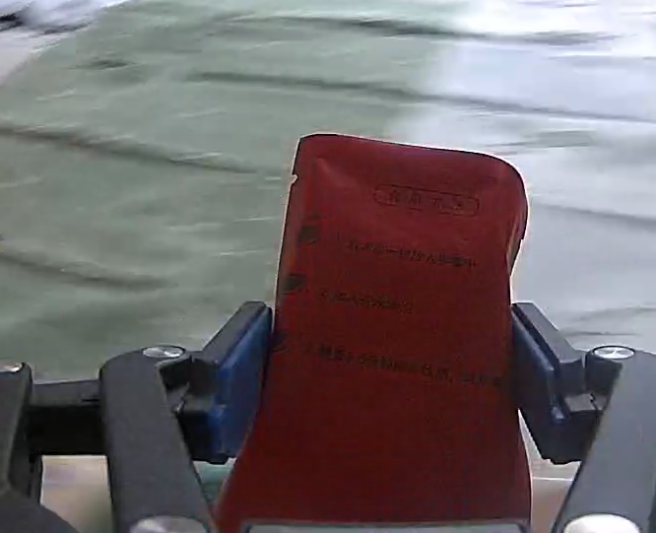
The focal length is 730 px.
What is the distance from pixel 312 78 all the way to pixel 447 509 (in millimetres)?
749

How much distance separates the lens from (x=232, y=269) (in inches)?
21.58

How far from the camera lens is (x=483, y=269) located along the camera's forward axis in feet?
0.42

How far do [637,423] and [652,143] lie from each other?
670 mm

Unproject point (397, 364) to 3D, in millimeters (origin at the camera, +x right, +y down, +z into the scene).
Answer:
(12, 17, 124)

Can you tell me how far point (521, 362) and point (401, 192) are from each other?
0.122 ft

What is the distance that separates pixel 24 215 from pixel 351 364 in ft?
1.81

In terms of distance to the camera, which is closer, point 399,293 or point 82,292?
point 399,293

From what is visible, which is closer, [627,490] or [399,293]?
[627,490]

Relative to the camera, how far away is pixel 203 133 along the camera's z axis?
720 millimetres

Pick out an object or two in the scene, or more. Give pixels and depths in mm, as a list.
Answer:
- red soft pouch [396,328]: 126 mm

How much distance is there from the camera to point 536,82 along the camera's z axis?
0.79 metres

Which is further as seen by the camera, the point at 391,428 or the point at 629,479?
the point at 391,428

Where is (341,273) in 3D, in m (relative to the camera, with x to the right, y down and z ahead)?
(0.002, 0.001, 0.129)

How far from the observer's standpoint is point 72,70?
86.4 cm

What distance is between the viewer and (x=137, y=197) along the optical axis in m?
0.63

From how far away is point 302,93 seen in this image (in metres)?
0.79

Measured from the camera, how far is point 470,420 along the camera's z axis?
12.1cm
